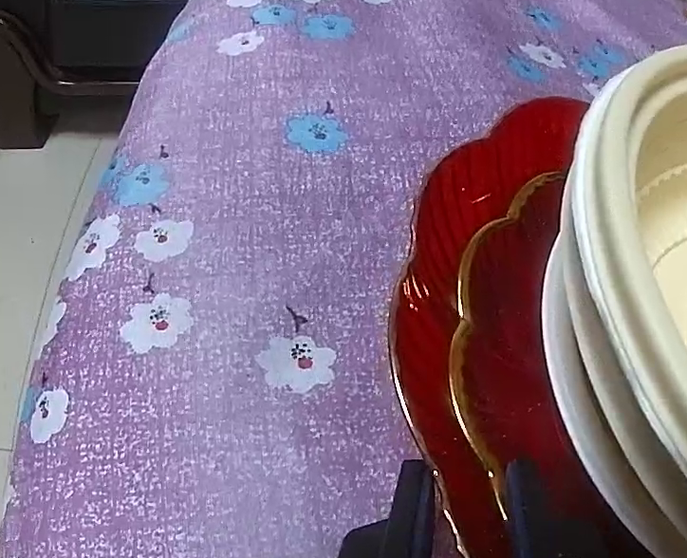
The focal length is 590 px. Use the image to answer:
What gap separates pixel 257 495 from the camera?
0.441 ft

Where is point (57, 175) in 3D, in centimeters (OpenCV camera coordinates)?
(-64.8, -23.5, 118.1)

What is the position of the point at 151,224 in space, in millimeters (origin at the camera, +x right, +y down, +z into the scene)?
(-62, -18, 179)

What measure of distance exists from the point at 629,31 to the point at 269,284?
28.5 centimetres

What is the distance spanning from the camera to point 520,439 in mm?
106

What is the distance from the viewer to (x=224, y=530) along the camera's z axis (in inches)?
5.05

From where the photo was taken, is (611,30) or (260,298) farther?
(611,30)

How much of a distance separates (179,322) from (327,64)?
128mm

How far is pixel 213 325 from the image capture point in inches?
6.29

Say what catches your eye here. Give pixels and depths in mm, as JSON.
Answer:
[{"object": "purple flowered tablecloth", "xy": [244, 213], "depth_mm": 184}]

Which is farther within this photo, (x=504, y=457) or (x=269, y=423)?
(x=269, y=423)

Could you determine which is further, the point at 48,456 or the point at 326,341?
the point at 326,341

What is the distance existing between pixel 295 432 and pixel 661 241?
0.106 meters

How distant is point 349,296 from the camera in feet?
0.563

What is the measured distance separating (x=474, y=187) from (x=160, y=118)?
0.129 m

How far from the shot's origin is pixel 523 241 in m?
0.130

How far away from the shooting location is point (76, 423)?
14.0cm

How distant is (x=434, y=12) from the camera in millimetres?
267
